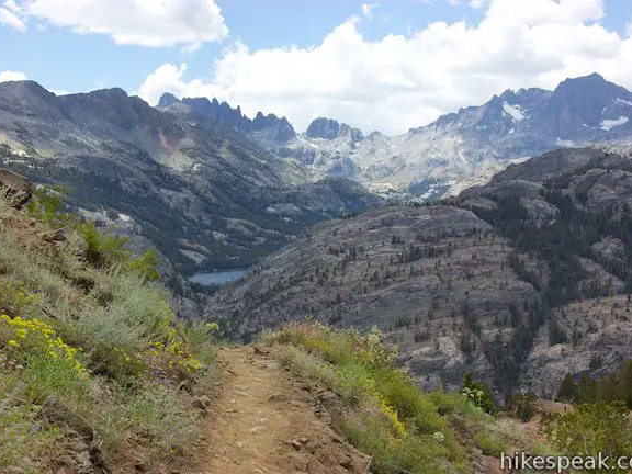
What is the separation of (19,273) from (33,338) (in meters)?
2.79

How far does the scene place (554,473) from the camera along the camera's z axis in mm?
14898

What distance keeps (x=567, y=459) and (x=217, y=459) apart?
1210 cm

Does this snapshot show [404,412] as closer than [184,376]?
No

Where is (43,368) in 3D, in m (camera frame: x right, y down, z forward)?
(-3.35, 1.61, 6.72)

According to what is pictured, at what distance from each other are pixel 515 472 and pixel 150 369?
34.4ft

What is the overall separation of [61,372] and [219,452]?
9.58ft

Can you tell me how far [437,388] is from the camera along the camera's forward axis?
19380mm

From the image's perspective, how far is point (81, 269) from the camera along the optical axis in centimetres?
1234

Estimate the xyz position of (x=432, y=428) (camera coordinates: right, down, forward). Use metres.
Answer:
(3.16, 5.19, 14.94)

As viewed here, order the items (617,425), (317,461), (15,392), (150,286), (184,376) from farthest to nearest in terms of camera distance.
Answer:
(617,425) → (150,286) → (184,376) → (317,461) → (15,392)

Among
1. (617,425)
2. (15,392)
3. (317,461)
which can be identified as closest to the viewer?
(15,392)

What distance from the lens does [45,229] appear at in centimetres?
1287

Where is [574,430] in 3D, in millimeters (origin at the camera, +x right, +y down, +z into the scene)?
(9025, 6768, 19328)

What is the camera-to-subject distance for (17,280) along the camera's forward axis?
9.21 m

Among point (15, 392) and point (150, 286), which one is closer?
point (15, 392)

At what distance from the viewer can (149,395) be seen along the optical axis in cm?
788

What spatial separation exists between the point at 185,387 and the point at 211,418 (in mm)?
826

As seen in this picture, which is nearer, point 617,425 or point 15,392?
point 15,392

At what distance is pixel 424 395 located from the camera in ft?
57.4

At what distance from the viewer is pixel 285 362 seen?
1506 cm

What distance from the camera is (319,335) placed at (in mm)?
18299

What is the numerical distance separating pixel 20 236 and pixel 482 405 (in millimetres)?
33939
